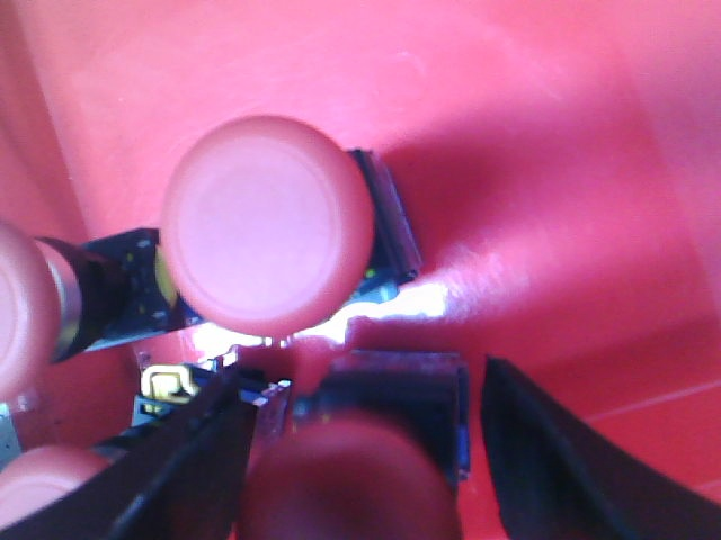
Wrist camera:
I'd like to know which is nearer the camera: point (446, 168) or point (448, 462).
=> point (448, 462)
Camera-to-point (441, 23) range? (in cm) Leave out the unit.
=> 16.1
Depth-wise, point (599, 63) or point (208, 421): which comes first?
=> point (208, 421)
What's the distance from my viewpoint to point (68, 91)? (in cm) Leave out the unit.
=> 18.9
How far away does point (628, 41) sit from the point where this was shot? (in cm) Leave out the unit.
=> 15.0
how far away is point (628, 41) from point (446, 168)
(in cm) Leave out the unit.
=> 5.8
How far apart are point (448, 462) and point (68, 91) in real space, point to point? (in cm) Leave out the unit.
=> 17.0
